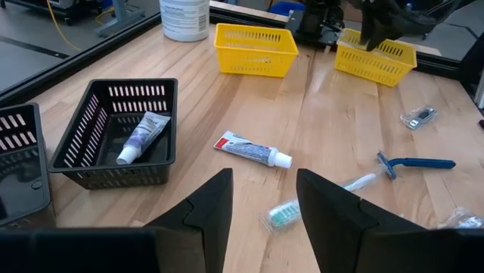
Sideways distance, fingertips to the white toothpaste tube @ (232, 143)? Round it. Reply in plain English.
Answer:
Just about 3 cm to the left.
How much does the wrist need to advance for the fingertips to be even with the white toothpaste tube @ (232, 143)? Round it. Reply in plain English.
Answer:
The white toothpaste tube @ (232, 143): 21 cm.
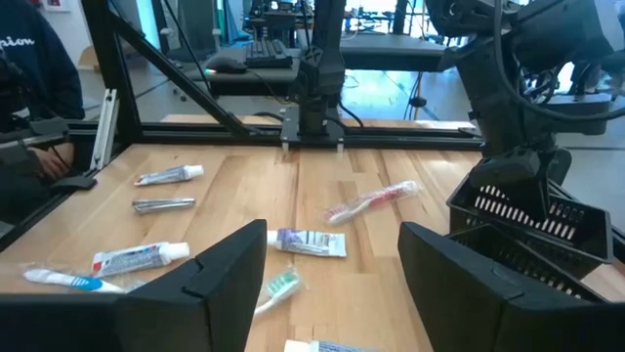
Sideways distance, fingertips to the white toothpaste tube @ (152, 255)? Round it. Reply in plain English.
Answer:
Just about 18 cm to the left.
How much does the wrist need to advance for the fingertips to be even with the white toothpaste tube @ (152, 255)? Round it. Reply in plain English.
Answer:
The white toothpaste tube @ (152, 255): 19 cm.
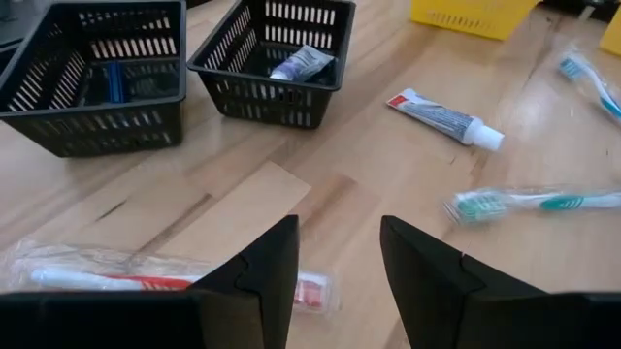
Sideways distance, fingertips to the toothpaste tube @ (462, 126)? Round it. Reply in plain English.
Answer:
Just about 11 cm to the right.
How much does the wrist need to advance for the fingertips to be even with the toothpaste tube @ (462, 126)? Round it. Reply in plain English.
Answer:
The toothpaste tube @ (462, 126): 16 cm.
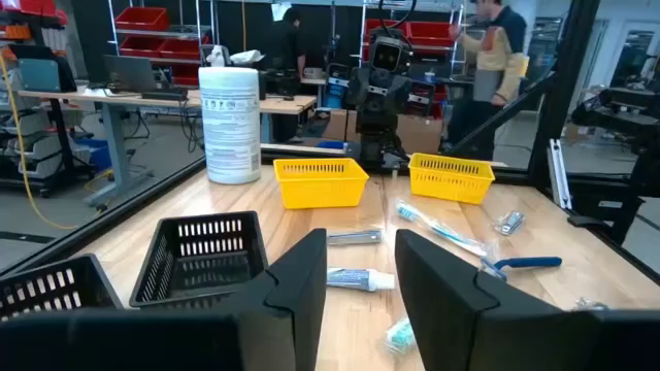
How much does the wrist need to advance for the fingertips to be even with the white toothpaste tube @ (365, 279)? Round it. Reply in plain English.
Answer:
The white toothpaste tube @ (365, 279): 21 cm.
